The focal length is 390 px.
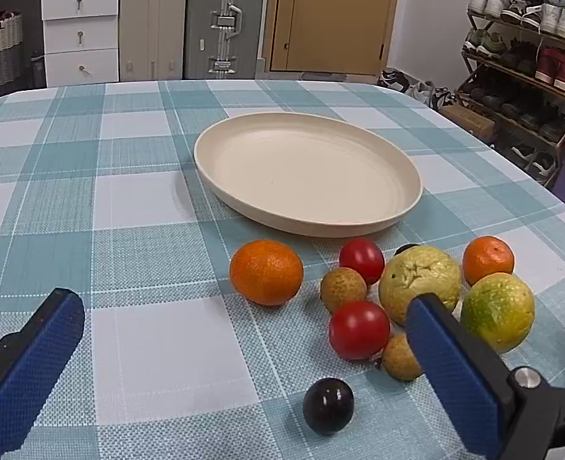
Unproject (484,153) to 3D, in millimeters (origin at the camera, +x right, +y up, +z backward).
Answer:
(276, 95, -468)

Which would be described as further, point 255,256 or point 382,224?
point 382,224

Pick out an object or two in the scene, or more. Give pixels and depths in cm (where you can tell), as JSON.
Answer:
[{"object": "cream plate", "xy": [406, 189]}, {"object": "checked tablecloth", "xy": [16, 227], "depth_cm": 23.4}, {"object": "dark plum", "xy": [328, 406], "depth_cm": 15.3}]

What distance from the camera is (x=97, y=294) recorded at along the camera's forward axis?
206 millimetres

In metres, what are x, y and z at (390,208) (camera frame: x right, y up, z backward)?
(0.090, 0.017, -0.314)

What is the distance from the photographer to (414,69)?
2312 millimetres

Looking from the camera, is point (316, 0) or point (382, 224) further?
point (316, 0)

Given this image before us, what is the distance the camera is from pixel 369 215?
0.307 meters

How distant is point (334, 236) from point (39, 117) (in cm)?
36.9

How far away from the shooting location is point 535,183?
0.419m

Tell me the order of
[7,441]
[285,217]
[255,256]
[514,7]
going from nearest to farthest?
[7,441], [255,256], [285,217], [514,7]

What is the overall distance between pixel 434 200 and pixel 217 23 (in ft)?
4.939

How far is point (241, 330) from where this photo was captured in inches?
8.11

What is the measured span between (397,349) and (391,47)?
2.741m

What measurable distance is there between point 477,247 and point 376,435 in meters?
0.150

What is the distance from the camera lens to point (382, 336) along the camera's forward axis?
0.187 meters

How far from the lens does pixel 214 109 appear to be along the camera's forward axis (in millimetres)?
457

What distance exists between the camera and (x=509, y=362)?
203mm
